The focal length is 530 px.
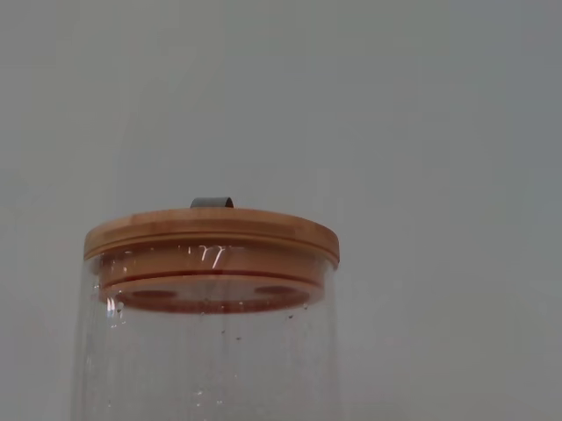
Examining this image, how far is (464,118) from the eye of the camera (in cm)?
43.9

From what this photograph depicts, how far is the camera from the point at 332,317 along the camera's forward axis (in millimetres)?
442

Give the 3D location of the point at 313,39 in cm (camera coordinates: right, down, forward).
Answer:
(2.4, -16.0, 49.6)

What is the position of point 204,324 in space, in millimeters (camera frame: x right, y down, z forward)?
(-44, 60, 283)

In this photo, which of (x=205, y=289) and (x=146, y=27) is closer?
(x=205, y=289)

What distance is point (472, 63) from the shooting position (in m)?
0.448

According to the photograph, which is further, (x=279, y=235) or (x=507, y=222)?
(x=507, y=222)

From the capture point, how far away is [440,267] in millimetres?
419

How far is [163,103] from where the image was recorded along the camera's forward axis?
52.6 centimetres

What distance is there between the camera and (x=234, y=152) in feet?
1.643

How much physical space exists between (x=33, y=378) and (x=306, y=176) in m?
0.314

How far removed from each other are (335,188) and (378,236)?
2.31 inches

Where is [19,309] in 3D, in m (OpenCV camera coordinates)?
(-0.255, 0.093, 0.512)

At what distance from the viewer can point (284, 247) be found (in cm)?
27.4

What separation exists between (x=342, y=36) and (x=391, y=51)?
48 mm

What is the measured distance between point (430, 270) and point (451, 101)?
14.3cm

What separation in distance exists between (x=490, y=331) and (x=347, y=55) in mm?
266

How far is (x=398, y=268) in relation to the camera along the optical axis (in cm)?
43.2

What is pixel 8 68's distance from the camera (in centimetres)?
55.4

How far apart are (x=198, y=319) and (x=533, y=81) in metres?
0.324
